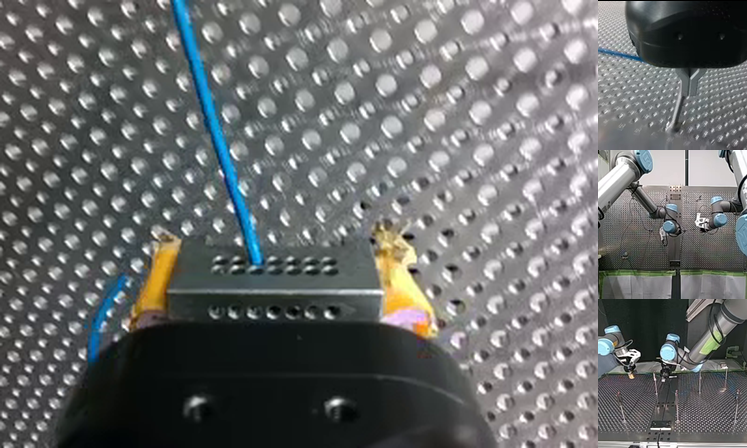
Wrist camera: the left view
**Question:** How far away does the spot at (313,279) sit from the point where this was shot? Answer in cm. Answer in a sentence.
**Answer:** Along the camera's viewing axis, the spot at (313,279) is 11.3 centimeters out.

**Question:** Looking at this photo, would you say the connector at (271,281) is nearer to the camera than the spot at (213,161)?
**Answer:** yes

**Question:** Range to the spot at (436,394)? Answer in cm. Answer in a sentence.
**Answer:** The camera sees the spot at (436,394) at a depth of 7.6 centimeters.

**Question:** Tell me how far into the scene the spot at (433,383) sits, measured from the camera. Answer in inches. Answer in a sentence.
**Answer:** The camera is separated from the spot at (433,383) by 3.1 inches.

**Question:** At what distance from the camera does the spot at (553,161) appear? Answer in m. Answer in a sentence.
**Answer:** The spot at (553,161) has a depth from the camera of 0.264 meters.

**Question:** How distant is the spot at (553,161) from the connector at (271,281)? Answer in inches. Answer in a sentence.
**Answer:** The vector from the connector at (271,281) to the spot at (553,161) has a length of 7.8 inches.

